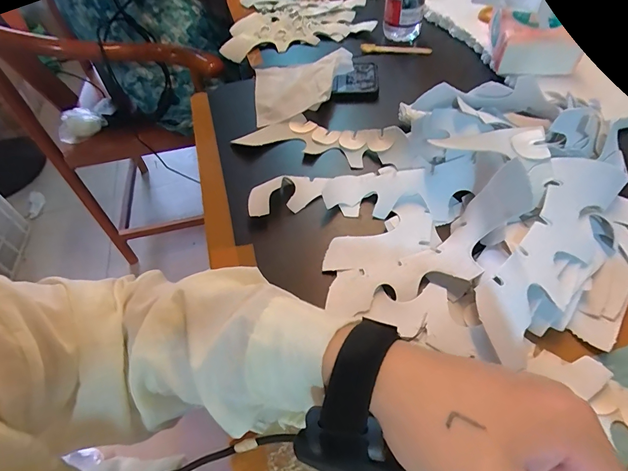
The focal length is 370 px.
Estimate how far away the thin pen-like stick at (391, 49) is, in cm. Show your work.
Endpoints: (360, 48), (432, 50)
True size ≈ 11.6 cm
Size in pixels = √((432 − 360)² + (50 − 48)²) = 72 px
Distance from the camera = focal length × true size ÷ size in pixels = 370 × 11.6 ÷ 72 = 59.6 cm
